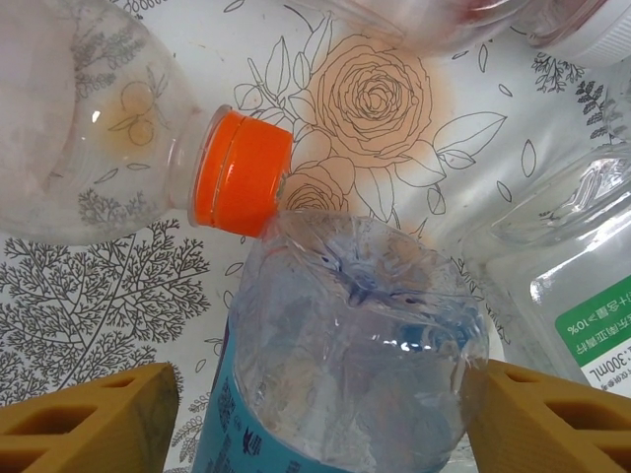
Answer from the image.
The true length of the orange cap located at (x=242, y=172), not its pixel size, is 3.0cm.
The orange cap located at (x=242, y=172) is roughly 1.9cm across.
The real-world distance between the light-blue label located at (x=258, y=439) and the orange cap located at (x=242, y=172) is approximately 5.7cm.
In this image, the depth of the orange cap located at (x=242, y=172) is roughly 9.1cm.
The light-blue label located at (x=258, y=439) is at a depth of 7.2cm.
